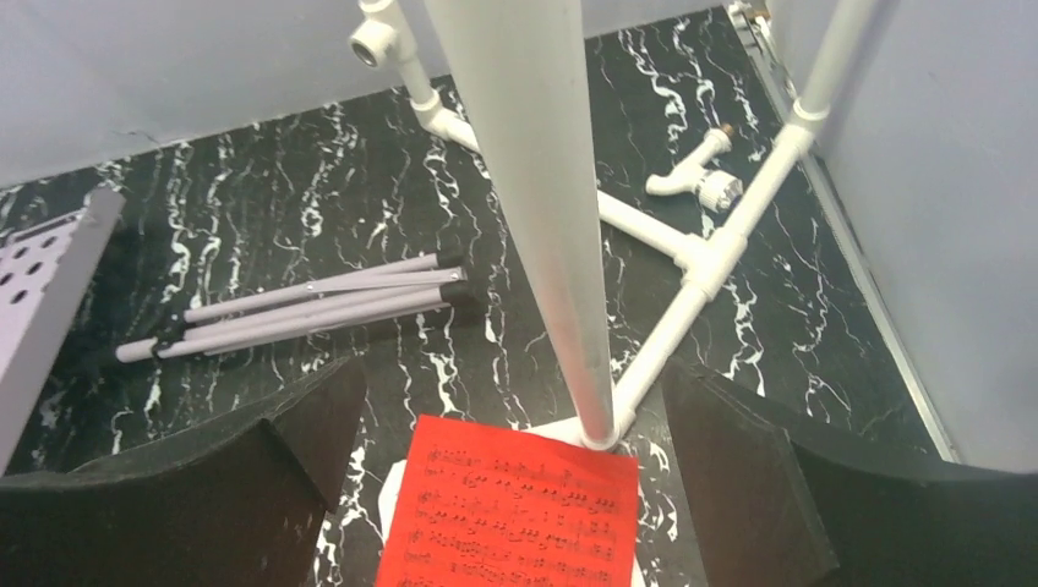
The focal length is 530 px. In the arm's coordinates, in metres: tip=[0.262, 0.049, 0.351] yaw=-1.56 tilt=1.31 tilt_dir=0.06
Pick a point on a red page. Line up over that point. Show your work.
Red page: at (508, 515)
Where the gripper would land: (588, 483)
Error right in the image ≈ -0.070 m
Error up in the image ≈ -0.023 m
Image right, in the arm's axes = (cos(yaw), sin(yaw)) = (cos(-1.56), sin(-1.56)) = (0.011, -1.000)
Image up, in the arm's axes = (-sin(yaw), cos(yaw)) = (1.000, 0.011)
Move = error right · image right + error up · image up = -0.070 · (0.011, -1.000) + (-0.023) · (1.000, 0.011) = (-0.024, 0.070) m
New position = tip + move = (0.262, 0.049) + (-0.024, 0.070) = (0.238, 0.119) m
Length of the move = √((-0.024)² + 0.070²) = 0.074 m
Lined up before the move (within 0.02 m)? 0.074 ≥ 0.02, so no
